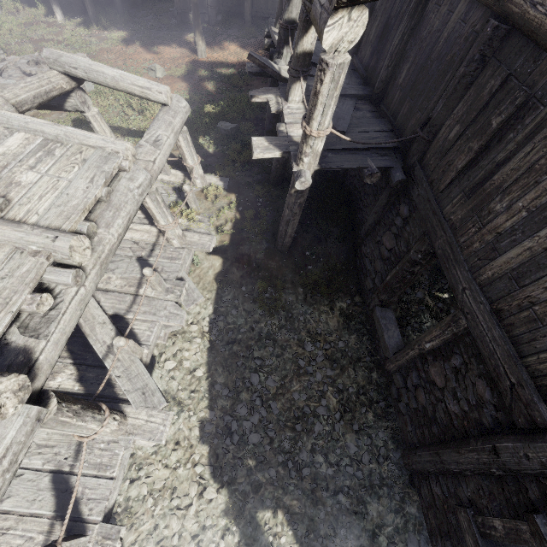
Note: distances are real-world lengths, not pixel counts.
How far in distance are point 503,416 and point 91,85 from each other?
56.9 ft

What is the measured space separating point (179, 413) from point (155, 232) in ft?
14.5

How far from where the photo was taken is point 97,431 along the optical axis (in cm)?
403

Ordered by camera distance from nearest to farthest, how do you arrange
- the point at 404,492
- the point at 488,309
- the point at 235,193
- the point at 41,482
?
the point at 488,309 < the point at 41,482 < the point at 404,492 < the point at 235,193

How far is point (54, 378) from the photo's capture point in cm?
507

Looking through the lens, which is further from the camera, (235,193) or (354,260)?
(235,193)

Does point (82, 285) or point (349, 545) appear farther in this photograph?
point (349, 545)

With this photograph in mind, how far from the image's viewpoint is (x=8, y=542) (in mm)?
3828

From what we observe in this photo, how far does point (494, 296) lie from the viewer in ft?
12.1

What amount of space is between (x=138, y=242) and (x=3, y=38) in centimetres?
1855

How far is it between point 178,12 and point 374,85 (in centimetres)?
1817

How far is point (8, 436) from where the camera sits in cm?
273

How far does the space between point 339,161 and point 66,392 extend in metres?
6.72

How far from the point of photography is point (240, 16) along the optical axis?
61.8ft

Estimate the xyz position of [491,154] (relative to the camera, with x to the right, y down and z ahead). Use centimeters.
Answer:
(299, -163, 374)

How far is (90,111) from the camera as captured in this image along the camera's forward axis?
22.9 feet

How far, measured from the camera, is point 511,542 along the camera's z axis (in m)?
3.36

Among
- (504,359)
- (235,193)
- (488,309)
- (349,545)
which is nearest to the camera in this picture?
(504,359)

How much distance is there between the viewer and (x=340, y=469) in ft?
19.5

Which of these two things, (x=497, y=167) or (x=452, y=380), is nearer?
(x=497, y=167)

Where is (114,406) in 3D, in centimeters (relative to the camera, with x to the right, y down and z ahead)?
(-278, 233, 480)

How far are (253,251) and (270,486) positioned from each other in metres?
5.43

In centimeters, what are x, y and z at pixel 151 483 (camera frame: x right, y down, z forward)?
(-252, 434, 566)
